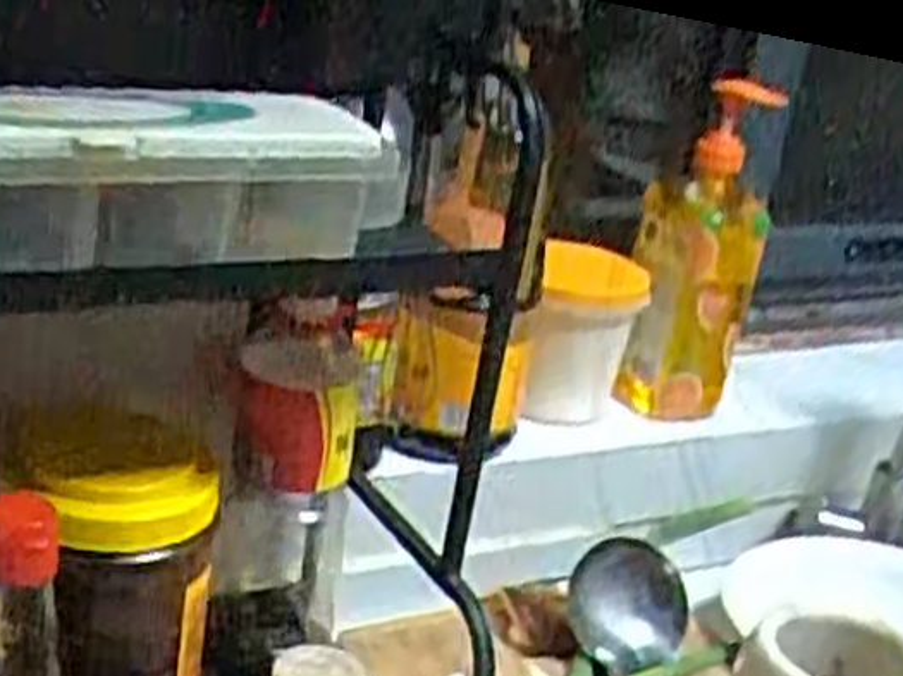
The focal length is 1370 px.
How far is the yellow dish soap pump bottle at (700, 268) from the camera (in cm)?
106.2
